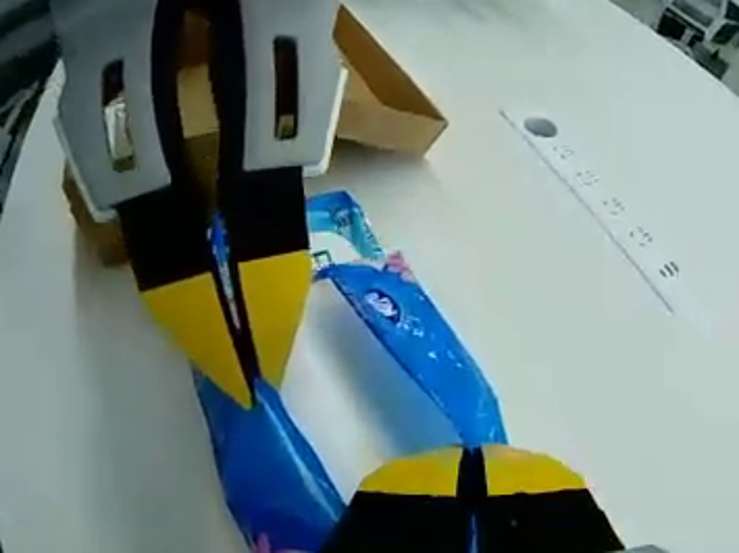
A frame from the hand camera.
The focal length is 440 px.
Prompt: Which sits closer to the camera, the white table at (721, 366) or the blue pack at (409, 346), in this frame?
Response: blue pack

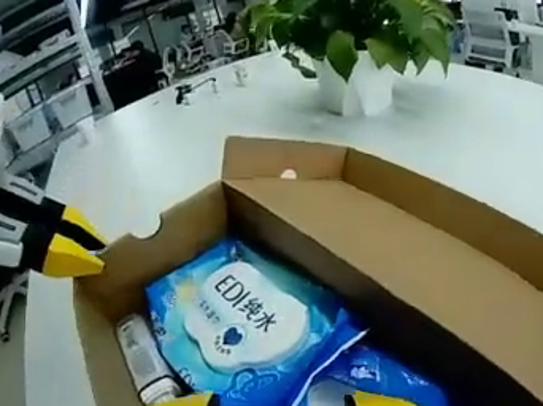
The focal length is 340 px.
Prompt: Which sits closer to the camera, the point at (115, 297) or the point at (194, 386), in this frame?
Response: point at (194, 386)

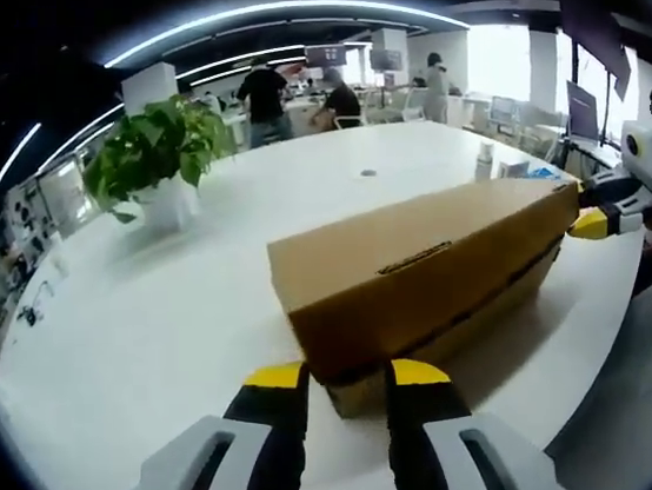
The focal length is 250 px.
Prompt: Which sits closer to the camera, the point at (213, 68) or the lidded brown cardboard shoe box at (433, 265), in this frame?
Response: lidded brown cardboard shoe box at (433, 265)

